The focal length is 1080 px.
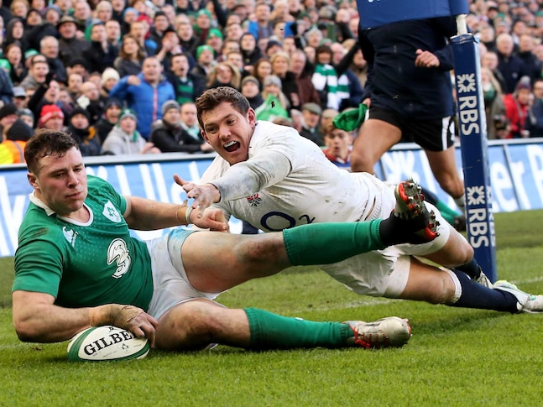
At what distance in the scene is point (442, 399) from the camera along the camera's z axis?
156 inches

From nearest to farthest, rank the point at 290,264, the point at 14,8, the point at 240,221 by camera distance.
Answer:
1. the point at 290,264
2. the point at 240,221
3. the point at 14,8

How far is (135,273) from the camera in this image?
17.4 ft

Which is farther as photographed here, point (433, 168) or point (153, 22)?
point (153, 22)

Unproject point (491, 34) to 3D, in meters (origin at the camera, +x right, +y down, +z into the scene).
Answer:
(4.59, -3.52, 22.62)

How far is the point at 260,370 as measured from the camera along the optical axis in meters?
4.59

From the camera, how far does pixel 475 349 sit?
5108 millimetres

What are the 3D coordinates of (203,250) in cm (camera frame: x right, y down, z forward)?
(-33, 23, 529)

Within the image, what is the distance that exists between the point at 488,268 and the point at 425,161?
8840mm

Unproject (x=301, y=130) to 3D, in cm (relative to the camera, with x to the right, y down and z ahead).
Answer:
(42, -102, 1502)

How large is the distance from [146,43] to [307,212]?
37.1 feet

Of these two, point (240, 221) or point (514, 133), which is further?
point (514, 133)

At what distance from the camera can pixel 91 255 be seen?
5031mm

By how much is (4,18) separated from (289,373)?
1200 centimetres

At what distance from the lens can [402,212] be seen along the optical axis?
4664 mm

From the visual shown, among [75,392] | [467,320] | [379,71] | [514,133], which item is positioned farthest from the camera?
[514,133]

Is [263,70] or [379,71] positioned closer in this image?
[379,71]

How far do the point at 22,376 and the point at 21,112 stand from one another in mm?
8676

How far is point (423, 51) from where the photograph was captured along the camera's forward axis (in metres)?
8.34

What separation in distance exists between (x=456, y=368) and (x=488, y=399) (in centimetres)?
63

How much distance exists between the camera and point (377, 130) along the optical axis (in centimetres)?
845

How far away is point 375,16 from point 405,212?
3475 millimetres

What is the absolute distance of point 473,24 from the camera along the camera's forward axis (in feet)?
75.4
